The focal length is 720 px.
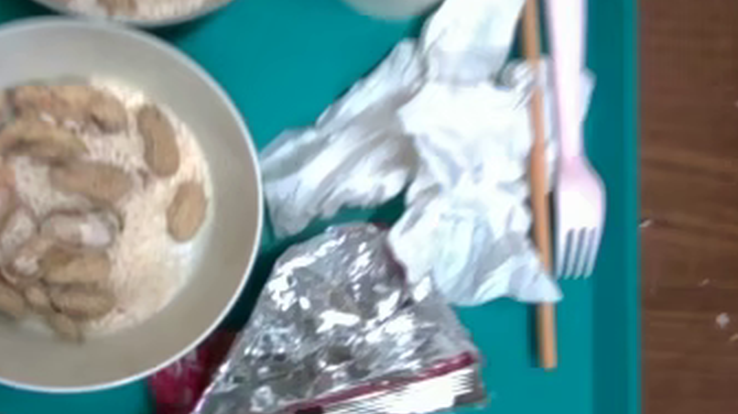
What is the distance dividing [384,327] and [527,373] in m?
0.095

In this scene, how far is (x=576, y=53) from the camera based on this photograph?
33.7cm

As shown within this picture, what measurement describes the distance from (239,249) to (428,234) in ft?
0.241

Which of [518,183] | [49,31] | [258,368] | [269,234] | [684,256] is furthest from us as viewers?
[684,256]

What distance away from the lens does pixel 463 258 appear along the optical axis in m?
0.303

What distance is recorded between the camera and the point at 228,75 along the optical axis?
290 mm

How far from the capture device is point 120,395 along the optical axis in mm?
273

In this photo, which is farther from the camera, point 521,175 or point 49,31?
point 521,175

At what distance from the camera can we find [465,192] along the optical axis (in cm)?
28.3

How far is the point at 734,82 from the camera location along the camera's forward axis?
0.383 m

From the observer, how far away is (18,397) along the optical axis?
0.858ft

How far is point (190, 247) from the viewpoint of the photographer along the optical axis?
0.279 meters

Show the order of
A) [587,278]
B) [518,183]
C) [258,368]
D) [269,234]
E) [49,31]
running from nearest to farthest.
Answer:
[49,31] < [258,368] < [269,234] < [518,183] < [587,278]

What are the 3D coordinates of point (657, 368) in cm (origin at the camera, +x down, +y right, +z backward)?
(8.1, 14.5, -35.9)

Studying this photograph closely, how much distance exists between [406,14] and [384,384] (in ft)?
0.509

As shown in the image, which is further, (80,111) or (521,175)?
(521,175)

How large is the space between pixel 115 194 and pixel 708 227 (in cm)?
29.3

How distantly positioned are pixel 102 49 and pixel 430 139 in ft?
0.386

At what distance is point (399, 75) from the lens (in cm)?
30.4

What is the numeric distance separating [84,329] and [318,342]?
8.5cm

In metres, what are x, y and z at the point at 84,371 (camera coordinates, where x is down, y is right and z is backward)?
(0.054, -0.094, -0.237)

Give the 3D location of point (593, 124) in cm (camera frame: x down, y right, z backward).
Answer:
(-4.0, 10.8, -34.4)

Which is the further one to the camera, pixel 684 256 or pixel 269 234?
pixel 684 256
